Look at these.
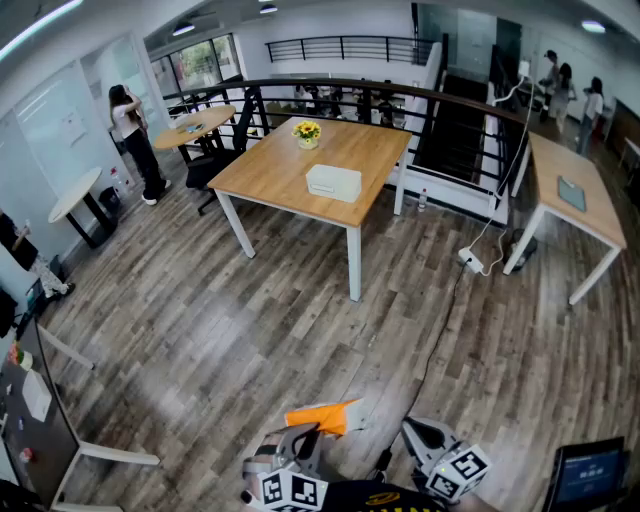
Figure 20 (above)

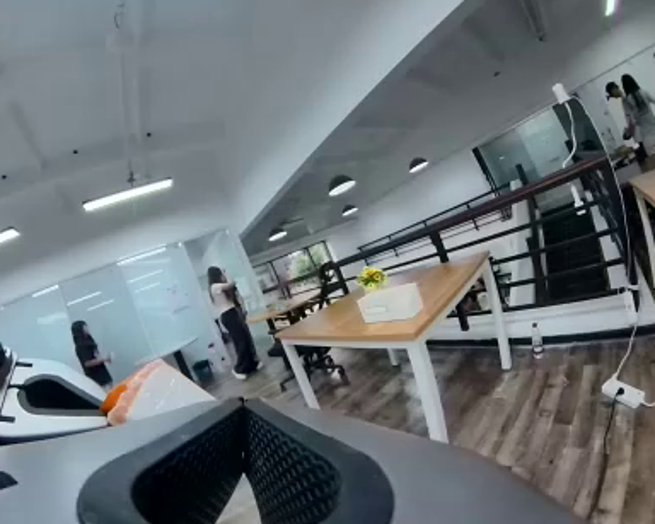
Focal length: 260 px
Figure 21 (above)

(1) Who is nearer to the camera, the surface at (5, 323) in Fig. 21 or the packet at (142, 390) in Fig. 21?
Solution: The packet at (142, 390) in Fig. 21.
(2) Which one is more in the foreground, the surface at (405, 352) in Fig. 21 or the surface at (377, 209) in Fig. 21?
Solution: The surface at (405, 352) in Fig. 21.
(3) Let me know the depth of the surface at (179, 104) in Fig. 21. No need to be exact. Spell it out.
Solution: Two hundred seventy centimetres.
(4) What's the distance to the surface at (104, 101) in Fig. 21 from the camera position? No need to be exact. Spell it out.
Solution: One hundred ninety-three centimetres.
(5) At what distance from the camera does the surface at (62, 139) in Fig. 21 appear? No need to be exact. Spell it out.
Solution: One hundred eighty-seven centimetres.
